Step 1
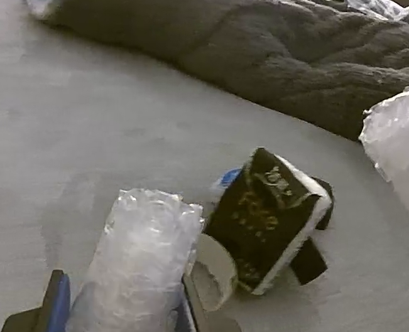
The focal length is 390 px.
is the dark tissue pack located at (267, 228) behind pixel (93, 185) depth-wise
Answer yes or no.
no
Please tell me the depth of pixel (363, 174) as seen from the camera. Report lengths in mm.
357 mm
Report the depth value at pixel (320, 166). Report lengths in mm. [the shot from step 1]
351 mm
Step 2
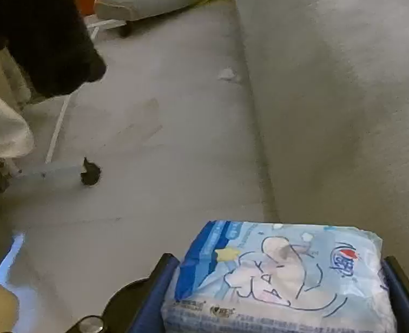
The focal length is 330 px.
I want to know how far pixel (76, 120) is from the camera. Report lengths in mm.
869 mm
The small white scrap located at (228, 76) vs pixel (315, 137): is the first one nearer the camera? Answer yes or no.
no
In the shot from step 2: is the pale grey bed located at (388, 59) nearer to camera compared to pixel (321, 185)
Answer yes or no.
yes
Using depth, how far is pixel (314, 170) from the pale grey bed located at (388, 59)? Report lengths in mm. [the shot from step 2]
122 mm
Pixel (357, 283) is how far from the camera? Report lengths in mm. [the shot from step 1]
251 mm
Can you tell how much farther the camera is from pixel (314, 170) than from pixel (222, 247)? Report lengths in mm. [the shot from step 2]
179 mm
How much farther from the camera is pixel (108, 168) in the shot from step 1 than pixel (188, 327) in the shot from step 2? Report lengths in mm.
198 mm
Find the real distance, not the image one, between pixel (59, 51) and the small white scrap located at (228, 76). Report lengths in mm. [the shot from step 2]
547 mm
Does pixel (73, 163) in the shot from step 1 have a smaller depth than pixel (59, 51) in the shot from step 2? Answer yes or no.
yes
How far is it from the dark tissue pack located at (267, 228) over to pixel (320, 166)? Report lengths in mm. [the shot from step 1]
156 mm
